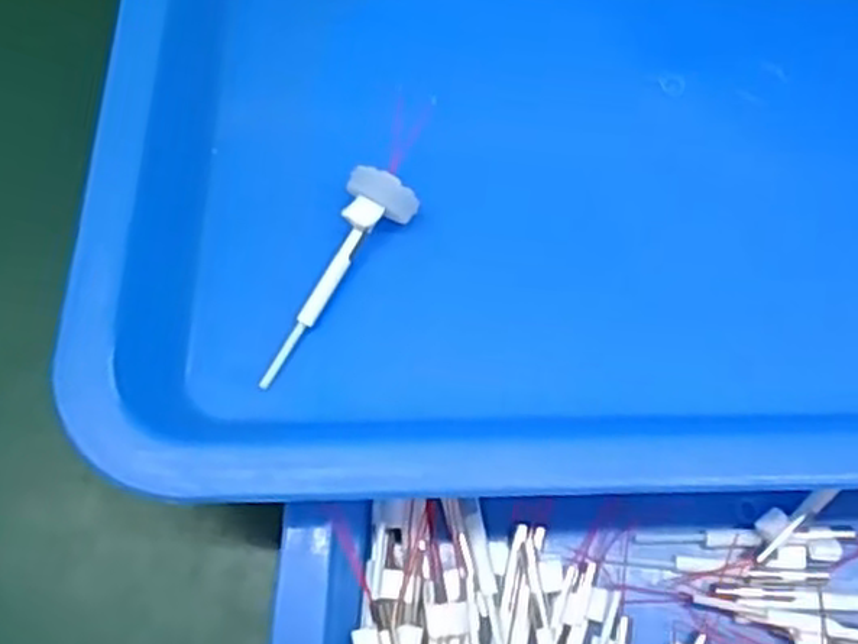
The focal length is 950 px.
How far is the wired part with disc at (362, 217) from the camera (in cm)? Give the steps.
Endpoints: (365, 164), (267, 389)
Real size ≈ 6.9 cm
Size in the image = √((365 − 267)² + (389 − 164)²) = 245 px
Distance = focal length × real size ÷ size in the image = 950 × 6.9 ÷ 245 = 26.8 cm
